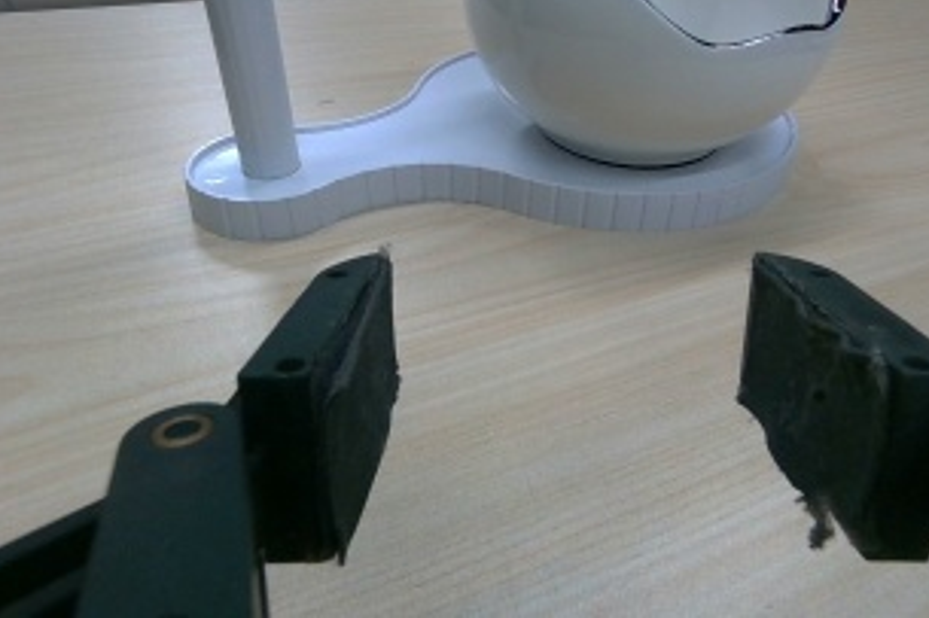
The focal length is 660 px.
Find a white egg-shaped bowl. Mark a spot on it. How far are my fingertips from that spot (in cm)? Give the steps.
Where the fingertips would meet: at (573, 296), depth ~ 11.4 cm
White egg-shaped bowl: at (613, 10), depth ~ 19.0 cm
Forward = object depth - fingertip depth = 19.0 - 11.4 = 7.6 cm
Right of the fingertips ~ 1.8 cm
Down from the fingertips ~ -7.7 cm
Distance = sqrt(forward**2 + right**2 + down**2) = sqrt(7.6**2 + 1.8**2 + (-7.7)**2) = 11.0 cm
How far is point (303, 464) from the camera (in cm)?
6.9
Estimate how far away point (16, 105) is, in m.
0.298
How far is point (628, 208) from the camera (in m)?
0.233
